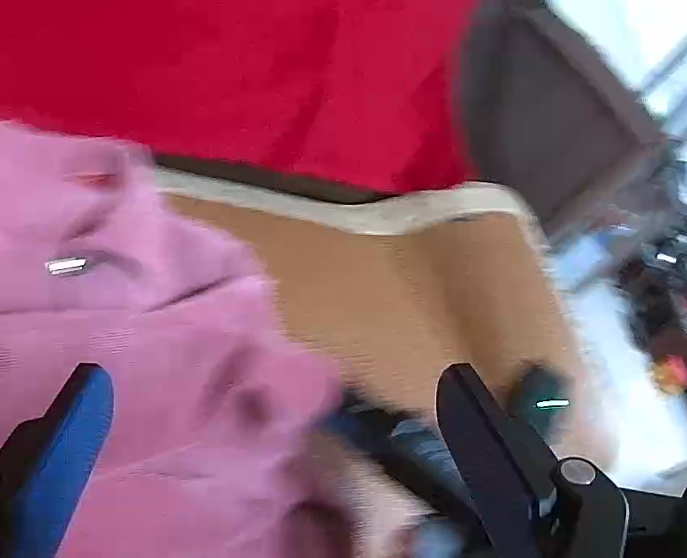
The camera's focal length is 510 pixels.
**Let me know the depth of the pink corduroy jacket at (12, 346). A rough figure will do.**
26 centimeters.

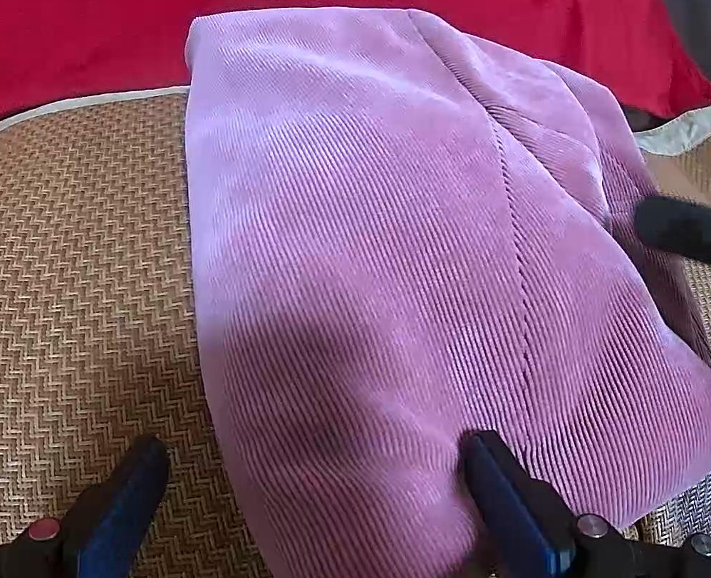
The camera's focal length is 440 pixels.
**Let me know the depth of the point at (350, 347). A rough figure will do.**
11 centimeters.

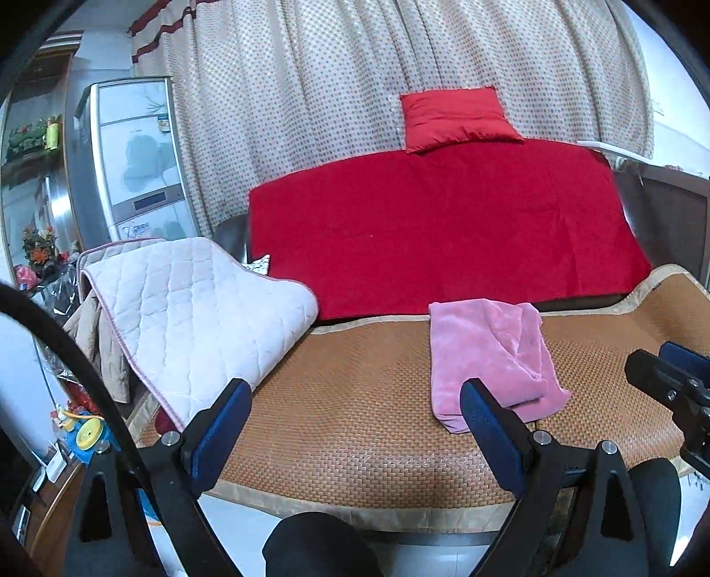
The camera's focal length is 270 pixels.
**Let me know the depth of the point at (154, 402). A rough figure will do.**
60 centimeters.

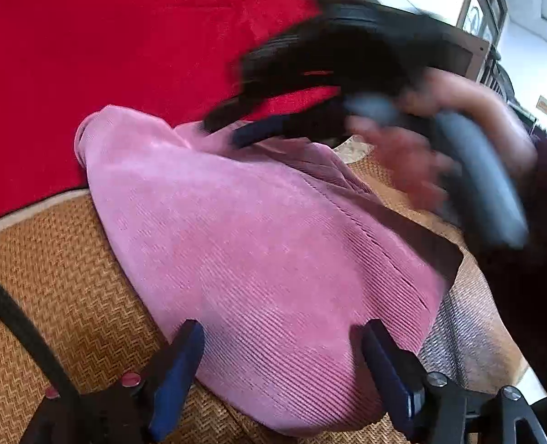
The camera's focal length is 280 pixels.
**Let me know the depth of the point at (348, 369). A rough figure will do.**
10 centimeters.

